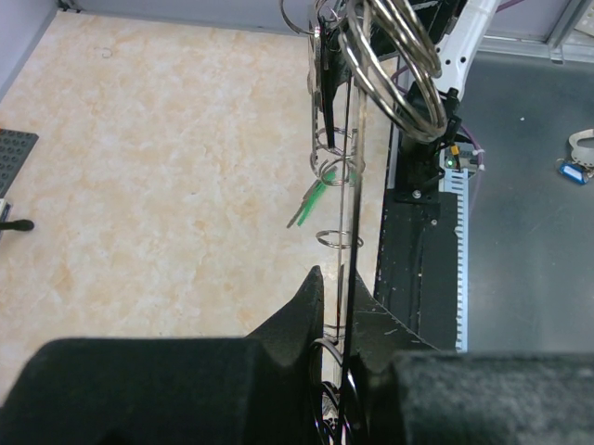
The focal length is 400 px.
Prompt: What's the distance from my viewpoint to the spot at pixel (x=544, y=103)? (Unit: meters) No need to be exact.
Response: 0.68 m

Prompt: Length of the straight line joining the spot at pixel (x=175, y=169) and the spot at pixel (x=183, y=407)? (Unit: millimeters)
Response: 681 mm

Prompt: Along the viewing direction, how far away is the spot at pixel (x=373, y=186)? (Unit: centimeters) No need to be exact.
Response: 64 cm

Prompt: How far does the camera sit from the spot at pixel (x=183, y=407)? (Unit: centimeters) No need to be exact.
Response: 4 cm

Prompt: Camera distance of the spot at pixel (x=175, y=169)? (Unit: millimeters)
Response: 683 mm

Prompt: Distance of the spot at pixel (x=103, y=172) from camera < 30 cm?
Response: No

